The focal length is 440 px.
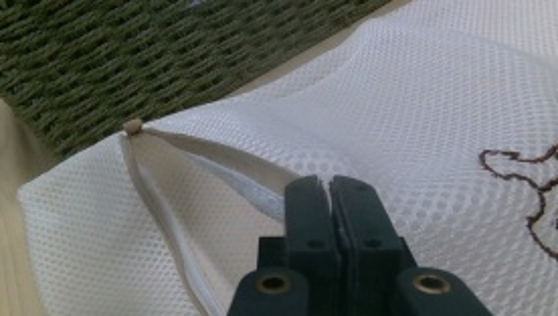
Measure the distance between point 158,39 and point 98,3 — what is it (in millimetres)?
42

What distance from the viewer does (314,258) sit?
7.7 centimetres

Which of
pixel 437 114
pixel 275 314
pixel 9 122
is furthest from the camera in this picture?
pixel 9 122

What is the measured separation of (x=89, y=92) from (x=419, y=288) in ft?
0.895

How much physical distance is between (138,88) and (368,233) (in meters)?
0.256

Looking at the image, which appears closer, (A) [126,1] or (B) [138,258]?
(B) [138,258]

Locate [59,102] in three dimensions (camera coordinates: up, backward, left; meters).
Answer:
(0.035, -0.283, 0.139)

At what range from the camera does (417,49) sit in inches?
10.41

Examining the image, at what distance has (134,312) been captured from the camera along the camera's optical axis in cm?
14.5

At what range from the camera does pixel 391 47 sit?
28.0 cm

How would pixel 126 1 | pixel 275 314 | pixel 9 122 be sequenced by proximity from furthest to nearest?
pixel 9 122
pixel 126 1
pixel 275 314

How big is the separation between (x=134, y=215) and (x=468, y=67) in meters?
0.178

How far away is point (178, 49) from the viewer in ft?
1.008

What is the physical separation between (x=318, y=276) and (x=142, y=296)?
3.70 inches

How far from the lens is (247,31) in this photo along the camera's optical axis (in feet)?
1.062

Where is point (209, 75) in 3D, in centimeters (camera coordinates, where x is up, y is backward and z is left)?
(5.9, -32.3, 5.0)

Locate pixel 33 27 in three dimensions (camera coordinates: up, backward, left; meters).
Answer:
(0.075, -0.260, 0.142)

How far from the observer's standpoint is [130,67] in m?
0.297

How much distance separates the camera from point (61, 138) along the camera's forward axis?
0.294 meters

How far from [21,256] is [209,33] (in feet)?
0.616

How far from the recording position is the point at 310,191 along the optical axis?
10.0 centimetres

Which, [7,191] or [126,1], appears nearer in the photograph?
[126,1]

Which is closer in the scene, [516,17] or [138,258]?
[138,258]
